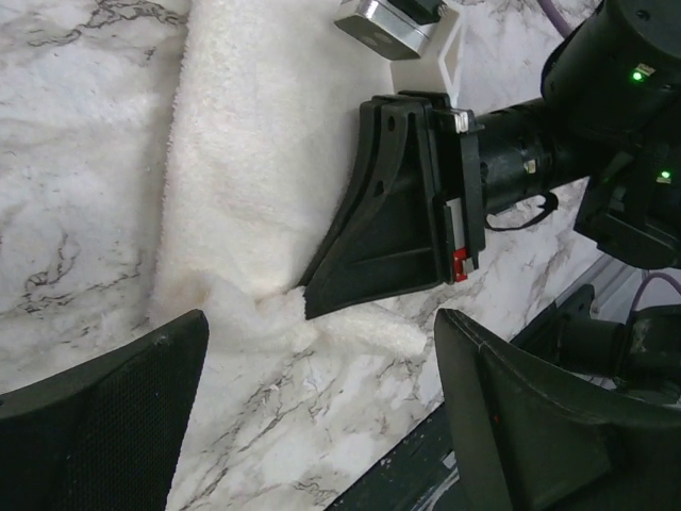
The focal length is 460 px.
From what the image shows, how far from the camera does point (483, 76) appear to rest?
1.326ft

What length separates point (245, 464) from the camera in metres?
0.260

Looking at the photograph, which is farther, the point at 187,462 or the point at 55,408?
the point at 187,462

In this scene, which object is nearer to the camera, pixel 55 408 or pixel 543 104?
pixel 55 408

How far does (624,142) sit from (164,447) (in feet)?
0.817

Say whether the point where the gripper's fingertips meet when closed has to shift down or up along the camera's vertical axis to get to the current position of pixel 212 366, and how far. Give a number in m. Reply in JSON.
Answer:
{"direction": "down", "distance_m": 0.039}

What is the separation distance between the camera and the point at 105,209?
0.206 m

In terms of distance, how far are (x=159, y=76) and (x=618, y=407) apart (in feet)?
0.738

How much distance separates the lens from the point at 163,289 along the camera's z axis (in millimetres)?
211

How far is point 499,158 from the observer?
0.814ft

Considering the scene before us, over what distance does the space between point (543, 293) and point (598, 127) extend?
30.0 centimetres

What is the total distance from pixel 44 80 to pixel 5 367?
118 millimetres

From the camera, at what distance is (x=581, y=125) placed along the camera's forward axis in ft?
0.781

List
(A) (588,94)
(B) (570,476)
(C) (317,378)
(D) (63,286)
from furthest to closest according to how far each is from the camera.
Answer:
(C) (317,378) > (A) (588,94) > (D) (63,286) > (B) (570,476)

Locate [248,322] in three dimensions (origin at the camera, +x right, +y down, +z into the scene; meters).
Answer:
(-0.046, 0.034, 0.232)

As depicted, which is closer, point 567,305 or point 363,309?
point 363,309

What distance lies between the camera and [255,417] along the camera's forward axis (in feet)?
0.864

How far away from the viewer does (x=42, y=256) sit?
0.190 meters

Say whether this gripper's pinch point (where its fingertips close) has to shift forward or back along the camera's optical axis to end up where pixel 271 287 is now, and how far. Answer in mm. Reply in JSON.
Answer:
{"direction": "forward", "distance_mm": 100}

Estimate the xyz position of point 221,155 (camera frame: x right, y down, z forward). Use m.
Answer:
(-0.057, -0.048, 0.223)

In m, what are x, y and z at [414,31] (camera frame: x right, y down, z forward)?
(0.035, -0.108, 0.222)

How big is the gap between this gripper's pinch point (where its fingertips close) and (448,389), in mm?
45

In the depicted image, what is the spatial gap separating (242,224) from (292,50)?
9.9 cm

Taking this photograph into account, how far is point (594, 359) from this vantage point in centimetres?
46.8

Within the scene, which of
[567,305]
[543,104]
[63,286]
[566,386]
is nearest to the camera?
[566,386]

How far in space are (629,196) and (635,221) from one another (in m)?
0.015

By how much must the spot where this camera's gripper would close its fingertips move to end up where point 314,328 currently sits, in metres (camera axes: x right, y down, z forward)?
(-0.008, 0.021, 0.115)
